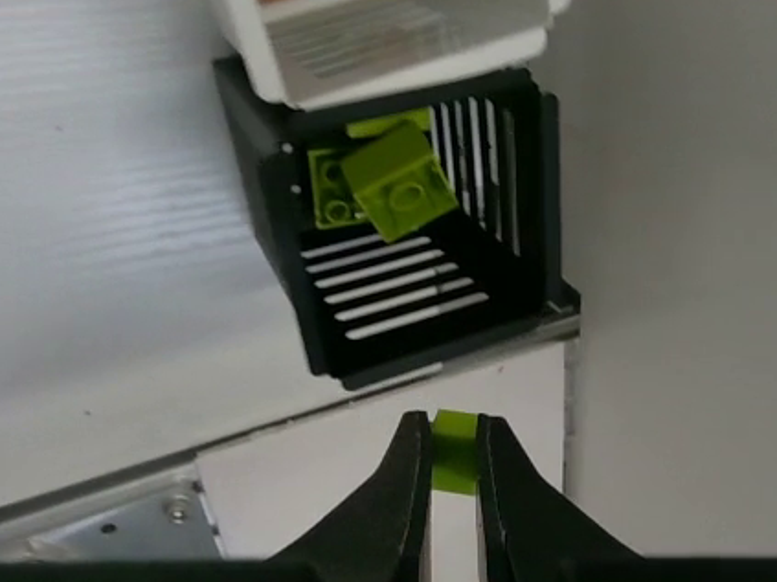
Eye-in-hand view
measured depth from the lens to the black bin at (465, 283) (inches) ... 10
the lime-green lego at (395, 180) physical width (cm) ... 3
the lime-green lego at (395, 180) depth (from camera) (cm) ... 26
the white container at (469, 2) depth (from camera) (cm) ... 23
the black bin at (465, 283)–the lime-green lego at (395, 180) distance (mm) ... 44
